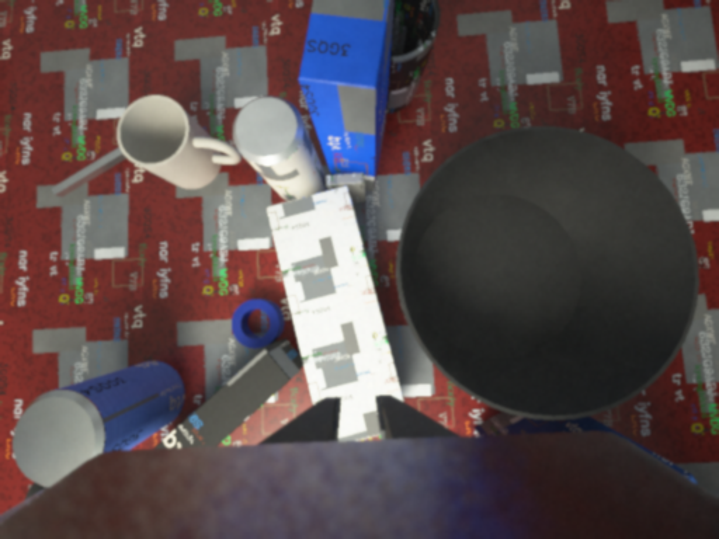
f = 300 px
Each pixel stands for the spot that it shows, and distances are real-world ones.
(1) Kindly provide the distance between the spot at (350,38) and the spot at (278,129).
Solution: Approximately 7.6 cm
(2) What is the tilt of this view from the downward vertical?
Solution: Approximately 5°
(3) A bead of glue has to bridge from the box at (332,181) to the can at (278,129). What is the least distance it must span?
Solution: Approximately 0.7 cm
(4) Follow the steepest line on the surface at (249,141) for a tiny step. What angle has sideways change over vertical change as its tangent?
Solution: Approximately 89°
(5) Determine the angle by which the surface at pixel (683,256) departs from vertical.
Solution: Approximately 2°
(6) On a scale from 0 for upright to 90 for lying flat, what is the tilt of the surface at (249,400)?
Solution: Approximately 90°
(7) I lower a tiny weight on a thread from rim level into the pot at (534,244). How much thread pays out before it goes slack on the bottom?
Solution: Approximately 9.3 cm
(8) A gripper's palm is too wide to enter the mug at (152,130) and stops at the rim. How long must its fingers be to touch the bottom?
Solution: Approximately 6.4 cm
